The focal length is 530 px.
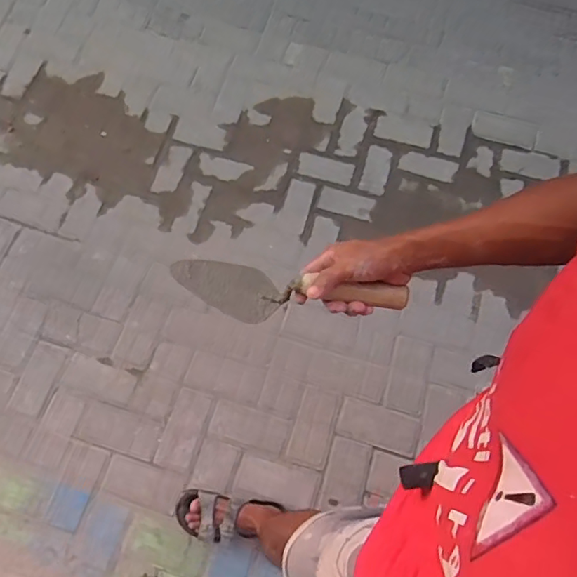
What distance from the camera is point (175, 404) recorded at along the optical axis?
1360mm

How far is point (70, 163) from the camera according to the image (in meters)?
1.614

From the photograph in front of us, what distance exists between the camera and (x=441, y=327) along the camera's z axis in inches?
56.39

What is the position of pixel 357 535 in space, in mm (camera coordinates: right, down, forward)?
(90, 321, 695)

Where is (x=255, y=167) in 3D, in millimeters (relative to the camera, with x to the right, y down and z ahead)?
(-100, -372, 1642)

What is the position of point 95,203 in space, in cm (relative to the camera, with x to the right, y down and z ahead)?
(-56.5, -24.8, 157.0)

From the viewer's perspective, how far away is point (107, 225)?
1.544 meters

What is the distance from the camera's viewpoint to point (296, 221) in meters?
1.556

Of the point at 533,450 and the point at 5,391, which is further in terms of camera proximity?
the point at 5,391

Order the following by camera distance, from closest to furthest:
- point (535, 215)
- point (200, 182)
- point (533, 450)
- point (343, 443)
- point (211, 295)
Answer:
point (533, 450), point (535, 215), point (211, 295), point (343, 443), point (200, 182)

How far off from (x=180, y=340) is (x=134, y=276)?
233 mm

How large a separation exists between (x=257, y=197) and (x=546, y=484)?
4.556 ft

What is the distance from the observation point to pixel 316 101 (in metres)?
1.678

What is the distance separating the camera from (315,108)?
5.487 ft

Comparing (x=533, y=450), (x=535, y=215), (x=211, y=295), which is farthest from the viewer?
(x=211, y=295)

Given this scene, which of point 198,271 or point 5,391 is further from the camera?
point 5,391

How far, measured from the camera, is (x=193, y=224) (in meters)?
1.566

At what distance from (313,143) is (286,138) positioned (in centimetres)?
8.5

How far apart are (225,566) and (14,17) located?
179.4 centimetres

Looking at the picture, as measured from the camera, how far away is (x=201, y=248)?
5.074 ft

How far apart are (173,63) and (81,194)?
576 millimetres

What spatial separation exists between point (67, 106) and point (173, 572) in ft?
4.545

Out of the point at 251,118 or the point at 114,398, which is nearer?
the point at 114,398
